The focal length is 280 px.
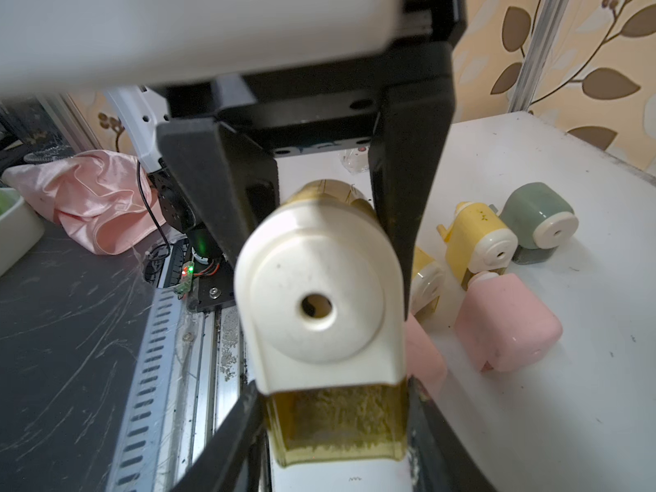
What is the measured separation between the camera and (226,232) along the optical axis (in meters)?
0.10

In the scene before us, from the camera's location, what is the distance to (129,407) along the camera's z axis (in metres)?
0.28

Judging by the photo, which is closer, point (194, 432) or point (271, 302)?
point (271, 302)

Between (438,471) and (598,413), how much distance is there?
0.29 m

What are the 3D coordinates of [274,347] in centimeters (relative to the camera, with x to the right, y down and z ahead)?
(-1.5, 2.7, 8.1)

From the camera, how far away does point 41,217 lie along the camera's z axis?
1.646ft

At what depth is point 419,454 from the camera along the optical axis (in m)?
0.08

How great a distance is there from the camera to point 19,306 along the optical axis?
0.38m

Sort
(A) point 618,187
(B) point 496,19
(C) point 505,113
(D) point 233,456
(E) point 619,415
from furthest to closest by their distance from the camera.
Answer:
(C) point 505,113 > (B) point 496,19 > (A) point 618,187 > (E) point 619,415 > (D) point 233,456

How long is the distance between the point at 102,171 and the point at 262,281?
22.37 inches

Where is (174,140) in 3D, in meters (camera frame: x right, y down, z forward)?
(-0.047, -0.030, 0.085)

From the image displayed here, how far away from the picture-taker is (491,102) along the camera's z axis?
697mm

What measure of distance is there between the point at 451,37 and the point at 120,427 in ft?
1.21

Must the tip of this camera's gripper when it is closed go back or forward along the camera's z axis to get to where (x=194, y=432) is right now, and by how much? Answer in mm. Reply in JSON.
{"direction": "forward", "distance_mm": 167}

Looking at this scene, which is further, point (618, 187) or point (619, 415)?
point (618, 187)

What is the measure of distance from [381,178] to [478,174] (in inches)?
19.69

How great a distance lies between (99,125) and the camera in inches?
22.39

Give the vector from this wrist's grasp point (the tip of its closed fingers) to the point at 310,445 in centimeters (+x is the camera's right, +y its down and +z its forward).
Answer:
(-0.9, 1.5, 0.0)

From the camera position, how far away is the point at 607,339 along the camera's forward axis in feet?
0.93

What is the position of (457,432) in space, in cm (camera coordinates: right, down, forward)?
(11.5, 15.3, 24.3)

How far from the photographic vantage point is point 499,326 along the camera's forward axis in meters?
0.23

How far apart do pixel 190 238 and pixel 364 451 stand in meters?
0.34

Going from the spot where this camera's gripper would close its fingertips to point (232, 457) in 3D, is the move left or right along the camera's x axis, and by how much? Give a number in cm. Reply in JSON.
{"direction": "left", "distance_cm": 2.7}

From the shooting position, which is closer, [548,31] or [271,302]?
[271,302]

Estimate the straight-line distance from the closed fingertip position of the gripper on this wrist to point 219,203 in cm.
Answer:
7.5

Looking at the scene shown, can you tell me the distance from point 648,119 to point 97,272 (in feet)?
3.07

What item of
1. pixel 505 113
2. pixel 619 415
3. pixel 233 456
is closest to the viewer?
pixel 233 456
